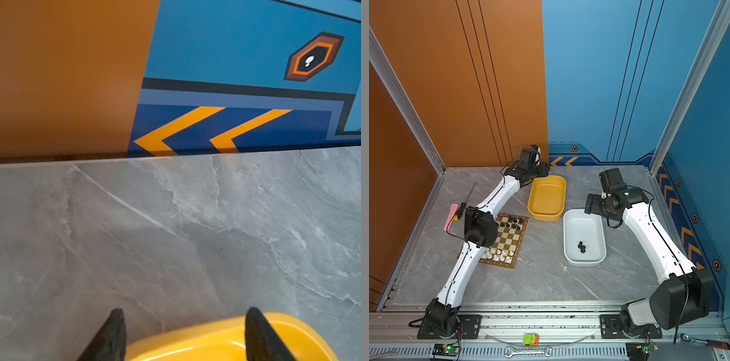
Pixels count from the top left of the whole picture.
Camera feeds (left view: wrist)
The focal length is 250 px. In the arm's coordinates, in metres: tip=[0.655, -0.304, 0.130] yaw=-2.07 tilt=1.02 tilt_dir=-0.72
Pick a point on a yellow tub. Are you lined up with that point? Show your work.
Yellow tub: at (301, 324)
Where the gripper would land, going straight down: (135, 328)
Error right in the image ≈ 0.089 m
Error up in the image ≈ 0.001 m
Image right, in the arm's axes = (cos(yaw), sin(yaw)) = (cos(-2.07), sin(-2.07)) = (-0.479, -0.878)
Image up, in the arm's axes = (-sin(yaw), cos(yaw)) = (0.878, -0.479)
Move = error right * image right + error up * image up = 0.089 * (-0.479, -0.878) + 0.001 * (0.878, -0.479) = (-0.042, -0.079) m
New position = tip + move = (0.655, -0.304) + (-0.042, -0.079) = (0.613, -0.383) m
Length of the move = sqrt((-0.042)^2 + (-0.079)^2) = 0.089 m
Lined up (within 0.02 m)? 0.089 >= 0.02, so no
